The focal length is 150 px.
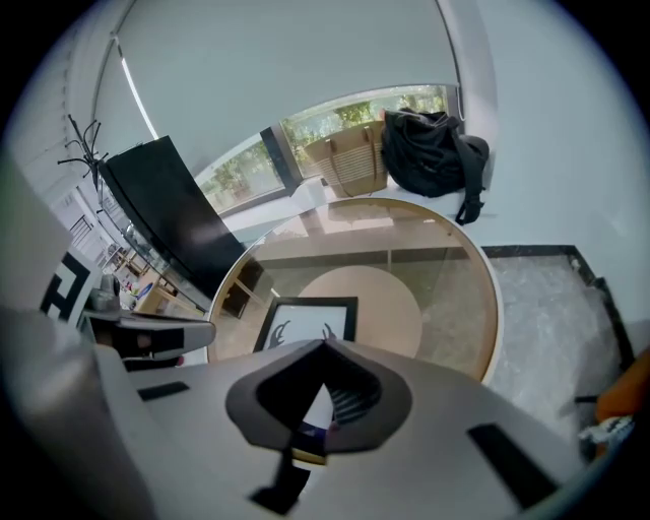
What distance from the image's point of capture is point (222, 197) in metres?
1.287

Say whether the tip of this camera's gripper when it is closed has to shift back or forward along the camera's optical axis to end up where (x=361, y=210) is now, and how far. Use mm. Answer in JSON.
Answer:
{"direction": "forward", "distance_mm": 351}

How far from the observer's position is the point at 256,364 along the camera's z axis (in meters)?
0.065

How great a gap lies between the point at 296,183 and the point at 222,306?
0.720 meters

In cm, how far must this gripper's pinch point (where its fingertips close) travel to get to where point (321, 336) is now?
9.9

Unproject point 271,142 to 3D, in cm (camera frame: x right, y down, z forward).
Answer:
(-28.1, -59.7, 63.2)

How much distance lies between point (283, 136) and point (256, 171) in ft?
1.694

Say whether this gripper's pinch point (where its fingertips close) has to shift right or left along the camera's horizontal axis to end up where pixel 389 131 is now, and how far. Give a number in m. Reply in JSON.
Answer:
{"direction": "right", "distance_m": 0.182}

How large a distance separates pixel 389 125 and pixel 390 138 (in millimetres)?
39

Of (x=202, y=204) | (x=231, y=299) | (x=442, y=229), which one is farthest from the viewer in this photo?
(x=202, y=204)

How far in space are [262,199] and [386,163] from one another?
811 millimetres

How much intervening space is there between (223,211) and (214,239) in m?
0.534

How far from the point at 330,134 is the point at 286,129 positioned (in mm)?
464

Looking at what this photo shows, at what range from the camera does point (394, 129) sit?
32.9 cm

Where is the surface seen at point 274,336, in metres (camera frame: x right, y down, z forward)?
(-0.080, 0.114, 0.212)

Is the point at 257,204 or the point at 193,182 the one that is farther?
the point at 257,204

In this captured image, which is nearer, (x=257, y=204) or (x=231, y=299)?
(x=231, y=299)

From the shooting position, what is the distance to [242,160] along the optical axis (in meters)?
1.005

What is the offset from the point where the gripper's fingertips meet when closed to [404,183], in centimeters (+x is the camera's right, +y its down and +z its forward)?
(28.3, -33.4, 37.6)

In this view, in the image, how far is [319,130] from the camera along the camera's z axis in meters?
0.714

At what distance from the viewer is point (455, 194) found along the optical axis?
0.434m

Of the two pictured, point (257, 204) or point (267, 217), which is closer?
point (267, 217)

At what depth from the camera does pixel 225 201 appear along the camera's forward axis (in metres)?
1.316

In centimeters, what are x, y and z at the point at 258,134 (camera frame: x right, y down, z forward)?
(-34.0, -62.5, 58.9)

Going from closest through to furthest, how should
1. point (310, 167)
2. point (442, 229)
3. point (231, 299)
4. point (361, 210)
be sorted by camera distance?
point (442, 229) → point (231, 299) → point (361, 210) → point (310, 167)

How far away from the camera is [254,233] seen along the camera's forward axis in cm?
79.9

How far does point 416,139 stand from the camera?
34.2 cm
